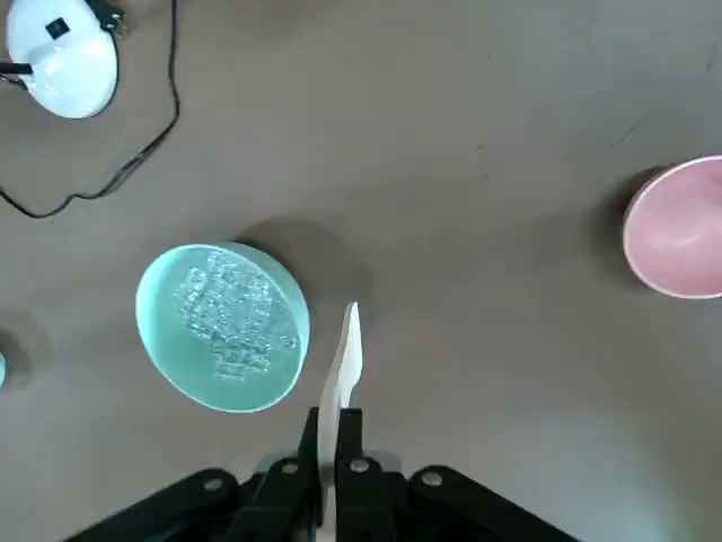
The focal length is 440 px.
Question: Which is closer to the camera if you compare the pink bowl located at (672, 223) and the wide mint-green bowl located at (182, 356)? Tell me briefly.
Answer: The pink bowl.

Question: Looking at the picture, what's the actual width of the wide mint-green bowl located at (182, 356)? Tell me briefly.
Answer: Probably around 194 mm.

